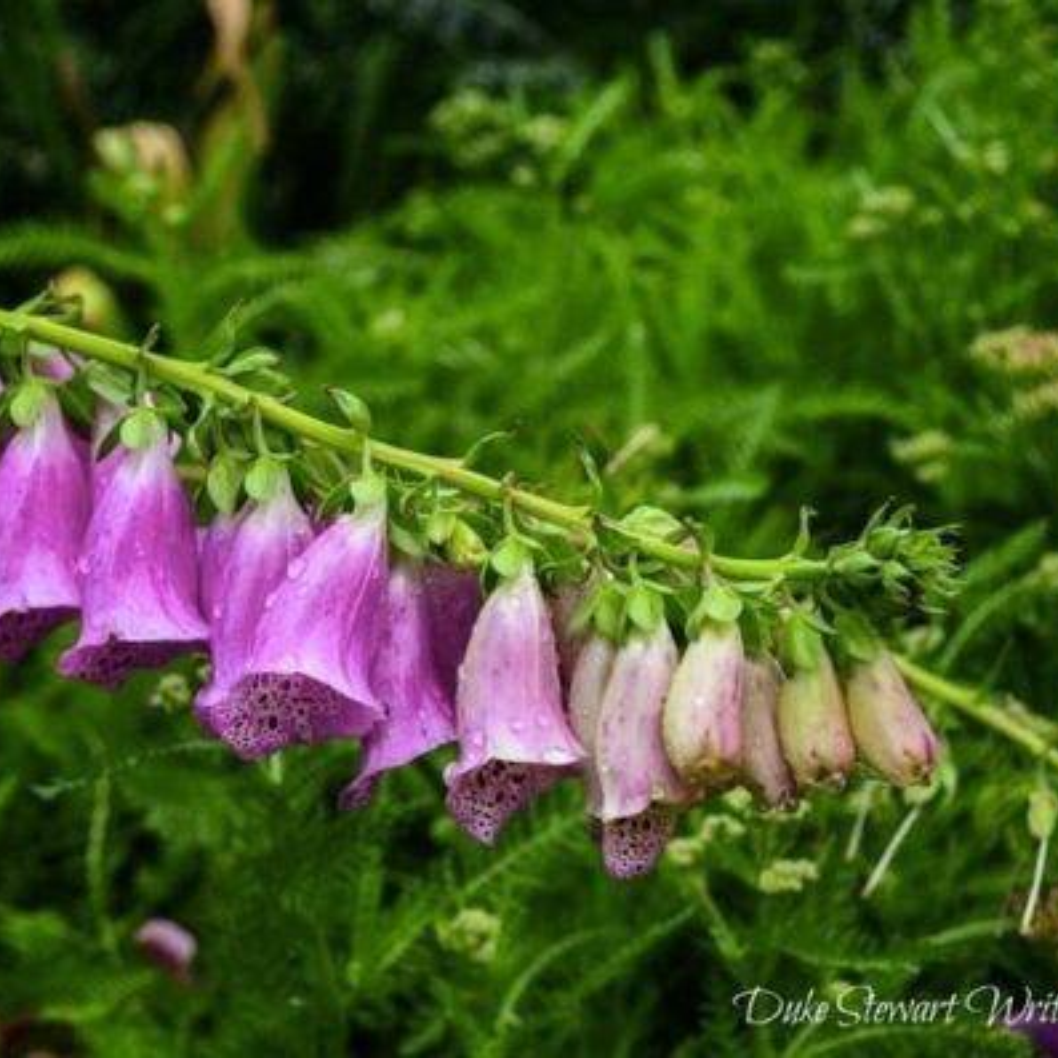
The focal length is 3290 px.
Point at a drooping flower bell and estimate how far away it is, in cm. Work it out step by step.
Position in the image: (510, 707)
Edge pixels: (491, 843), (515, 542)
Size in pixels = √((515 - 491)² + (843 - 542)²) = 302 px
True size ≈ 4.8 cm
Depth = focal length · true size / size in pixels = 3290 · 4.8 / 302 = 52.3 cm
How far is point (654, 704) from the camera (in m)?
0.51
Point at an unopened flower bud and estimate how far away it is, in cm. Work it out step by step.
Position in the image: (707, 710)
Edge pixels: (699, 784), (715, 622)
Size in pixels = √((715 - 699)² + (784 - 622)²) = 163 px
True size ≈ 2.5 cm
Depth = focal length · true size / size in pixels = 3290 · 2.5 / 163 = 50.5 cm
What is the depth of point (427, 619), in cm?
54.5
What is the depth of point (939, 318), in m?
0.87
